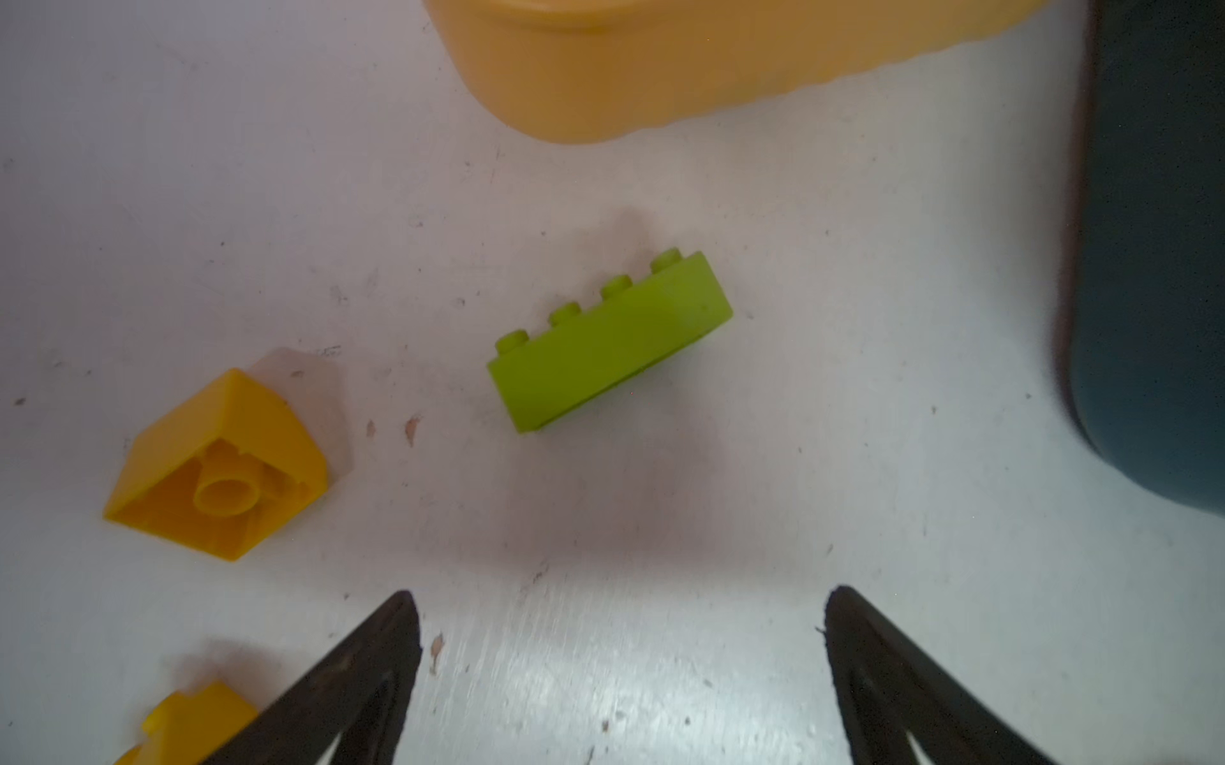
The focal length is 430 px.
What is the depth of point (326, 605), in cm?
13.0
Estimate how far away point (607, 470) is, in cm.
13.9
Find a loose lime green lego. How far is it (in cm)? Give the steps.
Position in the image: (609, 338)
Endpoints: (499, 395), (716, 279)
Apparent size = sqrt((716 - 499)^2 + (395 - 279)^2) = 246 px
Actual size: about 6.3 cm
Depth = focal length * actual size / apparent size = 430 * 6.3 / 246 = 11.0 cm
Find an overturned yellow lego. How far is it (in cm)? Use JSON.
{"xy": [219, 470], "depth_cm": 11.1}
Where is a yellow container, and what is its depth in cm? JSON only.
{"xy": [663, 66], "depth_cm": 10.9}
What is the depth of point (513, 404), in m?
0.108
